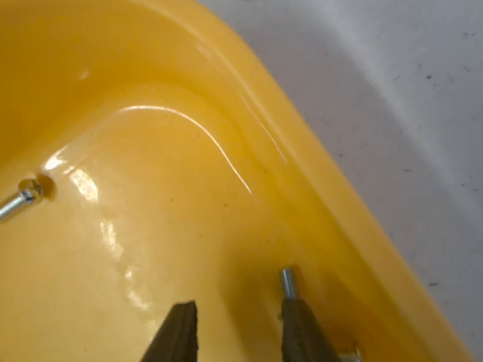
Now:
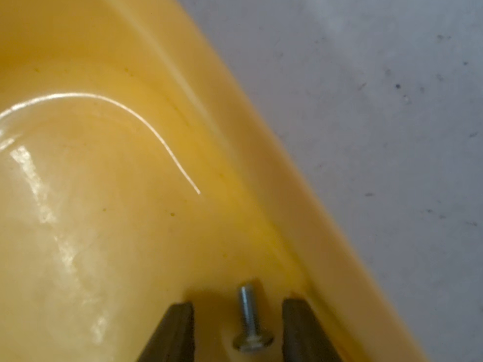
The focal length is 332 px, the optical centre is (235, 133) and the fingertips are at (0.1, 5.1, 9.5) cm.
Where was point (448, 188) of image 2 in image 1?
[480, 165]
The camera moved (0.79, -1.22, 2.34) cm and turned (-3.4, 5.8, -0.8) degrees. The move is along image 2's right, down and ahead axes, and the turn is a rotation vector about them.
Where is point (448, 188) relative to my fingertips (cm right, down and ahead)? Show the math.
Same point in image 1: (480, 165)
Lens distortion: small
Corrected for the turn = (480, 165) rotated by (3.4, -5.8, 0.8) degrees = (430, 147)
Disparity in y = 147 - 188 = -41 px
Pixels from centre = 147 - 133 = 14 px
Depth = (focal length * move down - pixels from centre * move ahead) / disparity = (332 * (-1.22) - 14 * 2.34) / (-41) = (-405.04 - 32.76) / (-41) = -437.8 / (-41) = 10.7 cm
Right of the camera = (x - centre x) * depth / focal length = (448 - 235) * 10.7 / 332 = 6.9 cm
Down from the camera = (y - centre y) * depth / focal length = (188 - 133) * 10.7 / 332 = 1.8 cm
From the fingertips = (right, down, depth) - fingertips = (6.9, 1.8, 10.7) - (0.1, 5.1, 9.5) = (6.8, -3.3, 1.2) cm
Between the fingers? no
